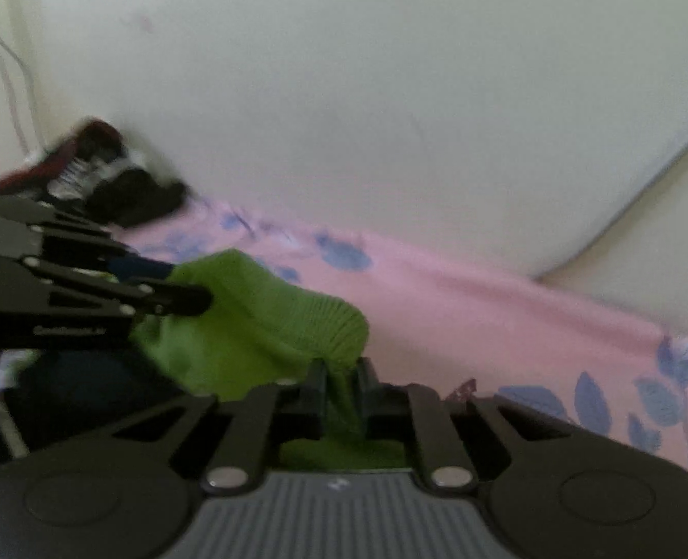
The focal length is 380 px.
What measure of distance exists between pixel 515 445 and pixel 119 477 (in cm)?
7.1

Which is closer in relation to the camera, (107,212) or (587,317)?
(587,317)

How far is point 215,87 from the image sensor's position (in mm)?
301

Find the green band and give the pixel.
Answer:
(268, 327)

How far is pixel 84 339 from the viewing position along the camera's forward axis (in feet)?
0.426

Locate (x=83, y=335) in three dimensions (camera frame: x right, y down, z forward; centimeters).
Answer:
(-10.7, 2.4, 12.9)

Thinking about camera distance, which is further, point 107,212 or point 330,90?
point 107,212

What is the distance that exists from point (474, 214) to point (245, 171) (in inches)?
8.73

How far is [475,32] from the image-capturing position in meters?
0.170

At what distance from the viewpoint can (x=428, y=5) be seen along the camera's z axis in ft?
0.566

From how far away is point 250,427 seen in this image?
7.2 centimetres

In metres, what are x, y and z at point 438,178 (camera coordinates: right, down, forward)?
(0.064, -0.068, 0.247)

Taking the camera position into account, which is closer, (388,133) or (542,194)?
(542,194)

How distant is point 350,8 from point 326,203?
0.163 meters

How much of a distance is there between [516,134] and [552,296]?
11.3 centimetres

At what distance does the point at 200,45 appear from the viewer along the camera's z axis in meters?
0.276

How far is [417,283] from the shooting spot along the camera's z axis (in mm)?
285

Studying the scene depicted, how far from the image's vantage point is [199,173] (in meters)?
0.397
